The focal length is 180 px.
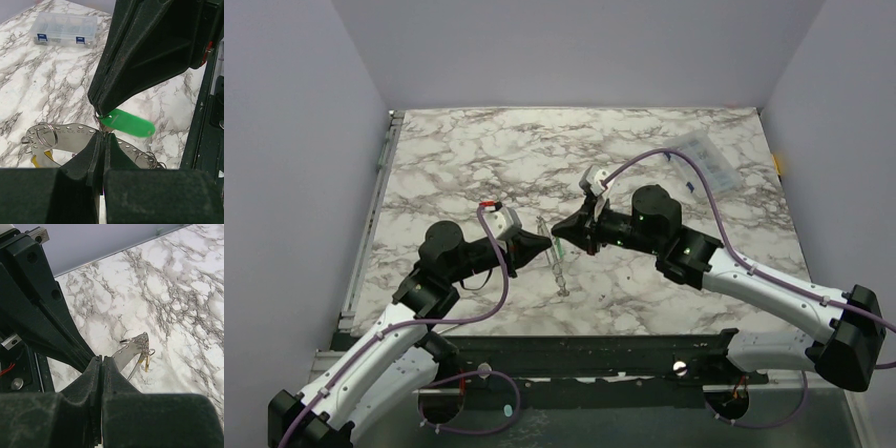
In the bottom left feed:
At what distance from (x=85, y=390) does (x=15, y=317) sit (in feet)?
0.291

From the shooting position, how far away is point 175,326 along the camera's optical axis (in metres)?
0.450

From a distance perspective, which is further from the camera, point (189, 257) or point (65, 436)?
point (189, 257)

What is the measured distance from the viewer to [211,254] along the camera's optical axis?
1.838 ft

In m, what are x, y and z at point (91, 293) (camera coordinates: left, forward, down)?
(0.062, 0.548, -0.128)

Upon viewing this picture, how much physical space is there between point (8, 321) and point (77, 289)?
0.432 m

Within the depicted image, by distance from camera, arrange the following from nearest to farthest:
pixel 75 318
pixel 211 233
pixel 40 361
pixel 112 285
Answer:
pixel 40 361 → pixel 75 318 → pixel 112 285 → pixel 211 233

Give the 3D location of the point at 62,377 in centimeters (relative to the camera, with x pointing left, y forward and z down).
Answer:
(11.6, 42.5, 9.6)

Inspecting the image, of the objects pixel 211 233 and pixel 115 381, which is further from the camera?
pixel 211 233

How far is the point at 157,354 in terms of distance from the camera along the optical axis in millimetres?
419

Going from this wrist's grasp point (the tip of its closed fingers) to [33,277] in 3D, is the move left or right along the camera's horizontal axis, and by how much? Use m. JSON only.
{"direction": "left", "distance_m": 0.053}

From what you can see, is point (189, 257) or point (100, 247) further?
point (100, 247)

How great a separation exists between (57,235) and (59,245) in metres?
0.031

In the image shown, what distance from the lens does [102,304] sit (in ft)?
1.706

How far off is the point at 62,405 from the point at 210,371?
1.357 feet

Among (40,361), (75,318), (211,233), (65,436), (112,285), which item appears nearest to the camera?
(65,436)

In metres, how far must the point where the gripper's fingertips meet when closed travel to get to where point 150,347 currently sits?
0.297

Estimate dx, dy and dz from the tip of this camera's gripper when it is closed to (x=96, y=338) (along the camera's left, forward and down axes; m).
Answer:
(0.033, 0.316, -0.014)

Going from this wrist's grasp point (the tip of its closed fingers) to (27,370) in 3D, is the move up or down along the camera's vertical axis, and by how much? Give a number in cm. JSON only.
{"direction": "down", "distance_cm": 6.2}

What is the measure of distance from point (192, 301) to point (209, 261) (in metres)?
0.166

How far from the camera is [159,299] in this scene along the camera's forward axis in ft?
1.636

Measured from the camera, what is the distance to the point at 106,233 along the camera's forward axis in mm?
623

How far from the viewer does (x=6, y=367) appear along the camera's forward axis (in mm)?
448

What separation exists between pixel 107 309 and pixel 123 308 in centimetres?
4.5

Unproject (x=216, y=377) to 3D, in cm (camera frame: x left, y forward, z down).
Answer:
(-21.7, 37.5, 8.7)

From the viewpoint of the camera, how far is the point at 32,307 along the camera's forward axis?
14.0 cm

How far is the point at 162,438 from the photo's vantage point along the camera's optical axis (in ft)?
0.091
